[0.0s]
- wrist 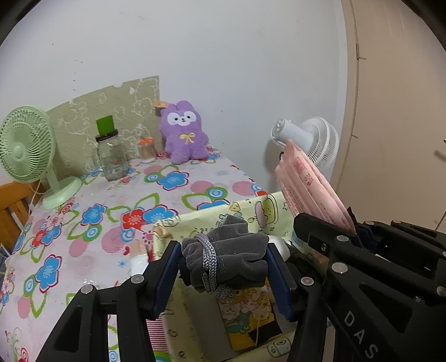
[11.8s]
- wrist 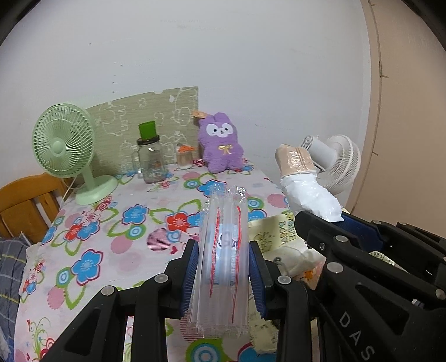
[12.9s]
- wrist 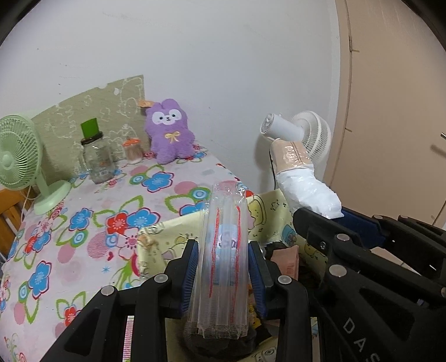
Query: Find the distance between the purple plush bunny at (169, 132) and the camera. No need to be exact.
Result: about 50 cm
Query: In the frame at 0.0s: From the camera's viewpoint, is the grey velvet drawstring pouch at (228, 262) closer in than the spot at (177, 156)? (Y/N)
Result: Y
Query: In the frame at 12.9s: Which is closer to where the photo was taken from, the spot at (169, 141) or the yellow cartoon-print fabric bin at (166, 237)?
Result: the yellow cartoon-print fabric bin at (166, 237)
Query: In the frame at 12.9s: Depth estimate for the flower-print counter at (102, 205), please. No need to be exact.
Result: about 36 cm
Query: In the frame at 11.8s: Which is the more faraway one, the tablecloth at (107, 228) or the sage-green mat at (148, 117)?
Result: the sage-green mat
